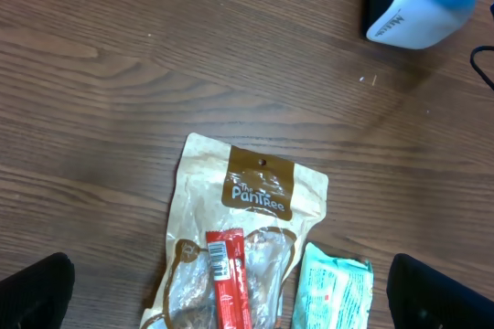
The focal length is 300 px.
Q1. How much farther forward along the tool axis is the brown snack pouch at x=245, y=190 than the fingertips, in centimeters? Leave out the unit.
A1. 16.4

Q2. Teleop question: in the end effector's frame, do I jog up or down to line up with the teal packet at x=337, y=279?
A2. down

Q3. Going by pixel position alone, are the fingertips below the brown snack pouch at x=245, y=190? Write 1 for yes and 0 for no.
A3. 1

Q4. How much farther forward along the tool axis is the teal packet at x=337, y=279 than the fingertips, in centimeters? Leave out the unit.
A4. 13.8

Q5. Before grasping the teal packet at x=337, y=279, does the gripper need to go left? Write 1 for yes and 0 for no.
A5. 0

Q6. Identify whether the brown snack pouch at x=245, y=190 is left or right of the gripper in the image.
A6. right

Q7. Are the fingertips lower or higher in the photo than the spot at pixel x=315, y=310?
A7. higher

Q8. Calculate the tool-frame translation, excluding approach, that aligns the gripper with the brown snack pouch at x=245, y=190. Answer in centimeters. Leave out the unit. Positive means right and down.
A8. [1.7, 6.8]

